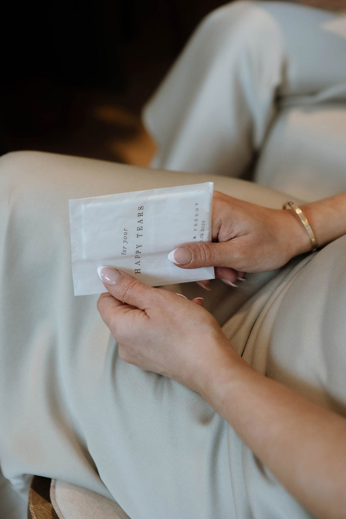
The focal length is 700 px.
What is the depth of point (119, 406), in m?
0.551
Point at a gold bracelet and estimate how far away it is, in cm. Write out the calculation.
Position in the image: (303, 222)
Edge pixels: (289, 201), (316, 248)
Apparent span = √((316 − 289)² + (248 − 201)²) = 54 px
Real span ≈ 4.8 cm
Distance = focal length × real span ÷ apparent span = 700 × 4.8 ÷ 54 = 62.2 cm
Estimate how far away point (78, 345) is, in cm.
58.3
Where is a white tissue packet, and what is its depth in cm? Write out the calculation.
Position in the image: (139, 234)
Edge pixels: (71, 251), (210, 216)
Apparent span = √((210 − 71)² + (251 − 216)²) = 143 px
Real span ≈ 10.9 cm
Distance = focal length × real span ÷ apparent span = 700 × 10.9 ÷ 143 = 53.4 cm
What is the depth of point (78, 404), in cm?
56.7
